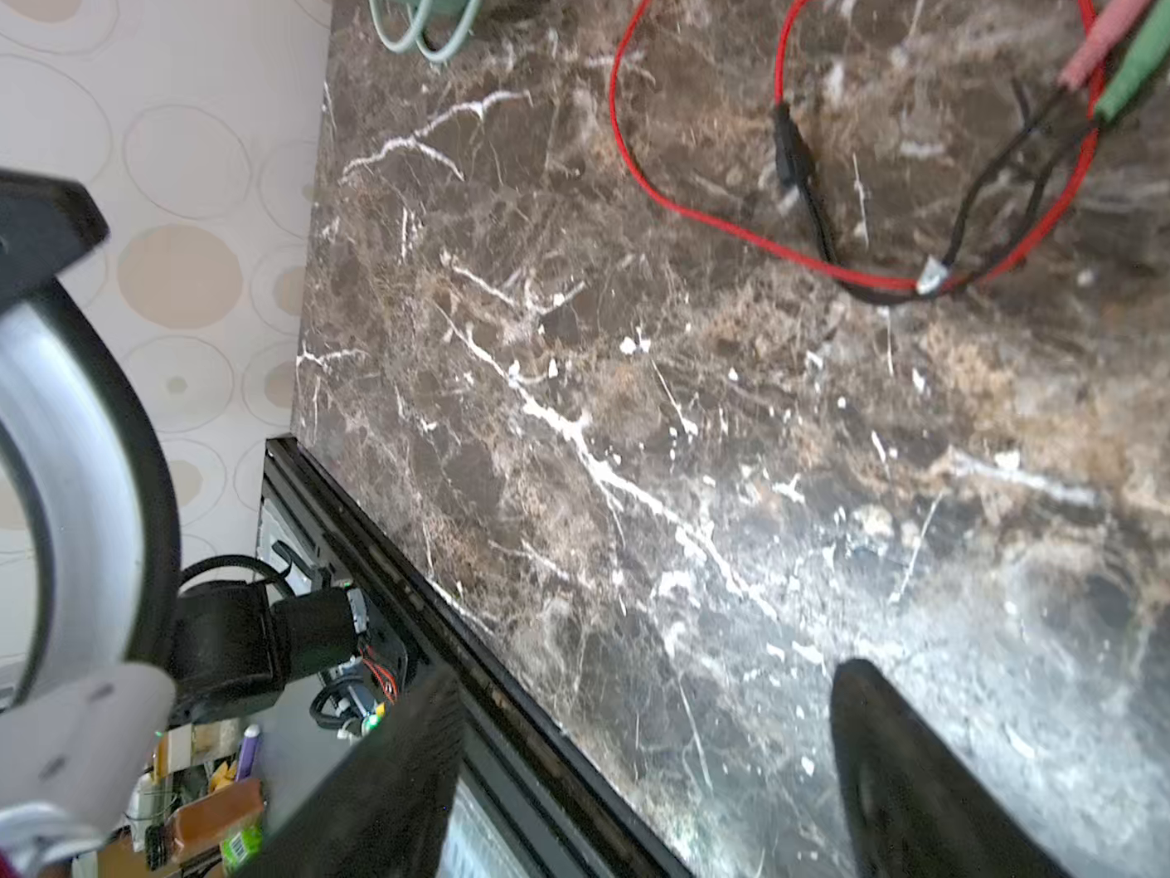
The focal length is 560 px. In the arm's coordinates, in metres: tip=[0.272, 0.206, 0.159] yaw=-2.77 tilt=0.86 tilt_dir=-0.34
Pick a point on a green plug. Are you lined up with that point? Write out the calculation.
Green plug: at (1159, 32)
Where the gripper would land, going straight down: (907, 535)
Gap right in the picture ≈ 0.075 m
Gap up in the picture ≈ 0.142 m
Picture right, in the arm's axes = (cos(yaw), sin(yaw)) = (cos(-2.77), sin(-2.77)) = (-0.932, -0.363)
Picture up, in the arm's axes = (-sin(yaw), cos(yaw)) = (0.363, -0.932)
Move = gap right · picture right + gap up · picture up = 0.075 · (-0.932, -0.363) + 0.142 · (0.363, -0.932) = (-0.018, -0.160) m
New position = tip + move = (0.272, 0.206) + (-0.018, -0.160) = (0.254, 0.046) m
Length of the move = √((-0.018)² + (-0.160)²) = 0.161 m
Lined up (within 0.02 m)? 0.161 ≥ 0.02, so no
